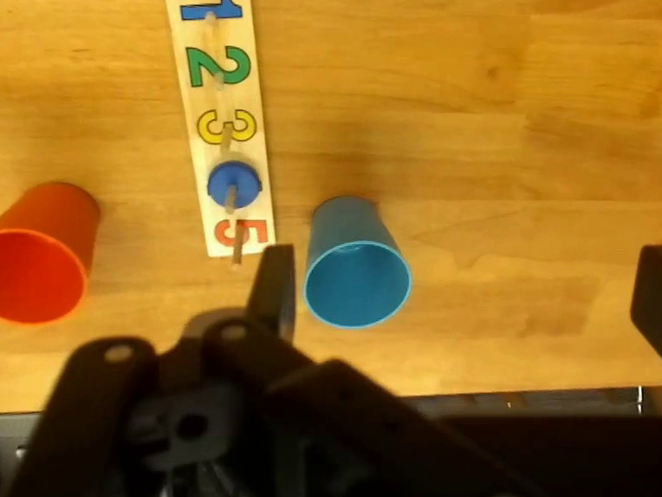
Operator: Please estimate how far the blue cup seen at (359, 274) lies from the orange cup seen at (28, 259). Round it.
Robot: 10 inches.
Operator: Grasp planning: width of the blue cup seen at (359, 274)? Round it.
Robot: 3 inches.
Operator: depth from camera for the wooden number board seen at (209, 5)
Round it.
Robot: 17 inches.
